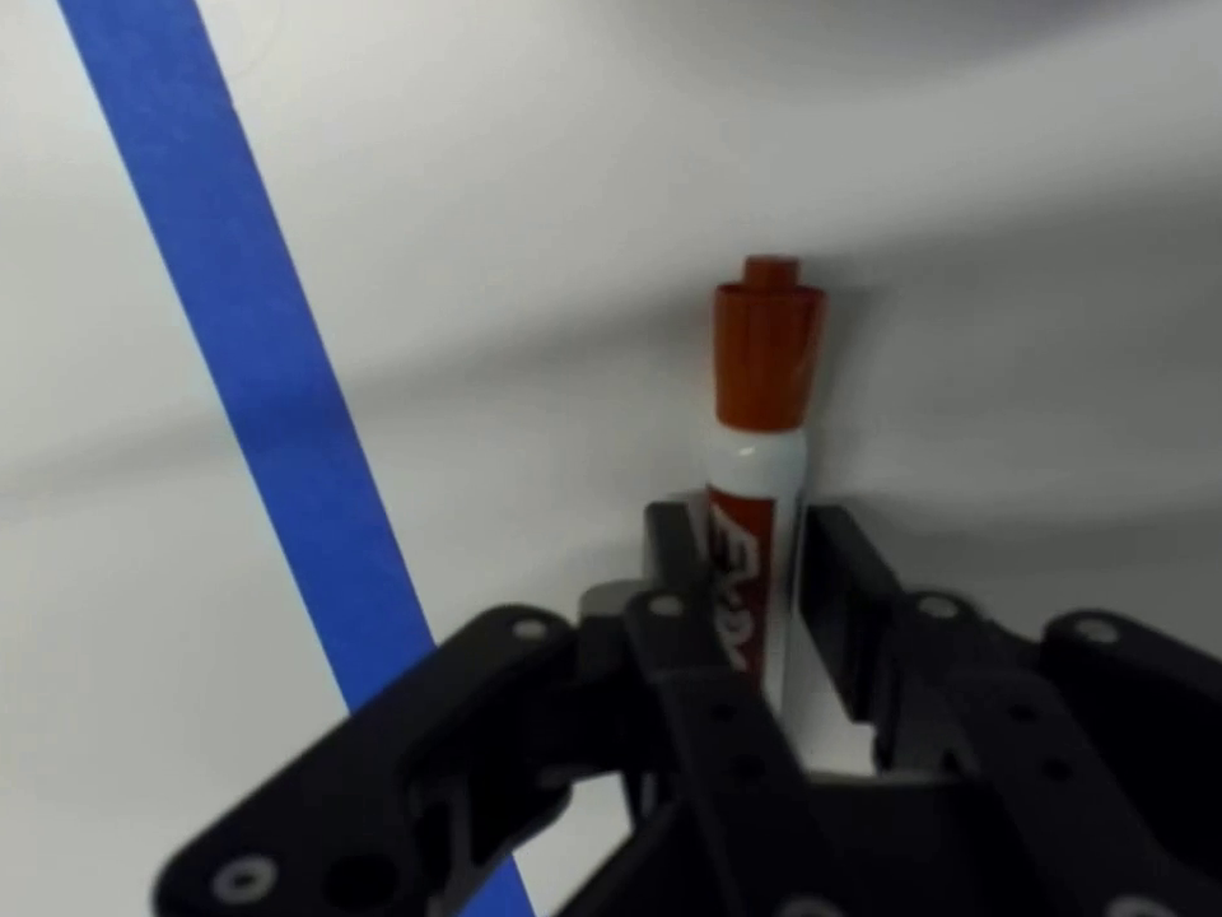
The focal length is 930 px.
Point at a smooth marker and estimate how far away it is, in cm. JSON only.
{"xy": [766, 310], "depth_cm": 14.7}
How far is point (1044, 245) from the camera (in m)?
0.156
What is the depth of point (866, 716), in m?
0.138
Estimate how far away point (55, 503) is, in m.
0.187
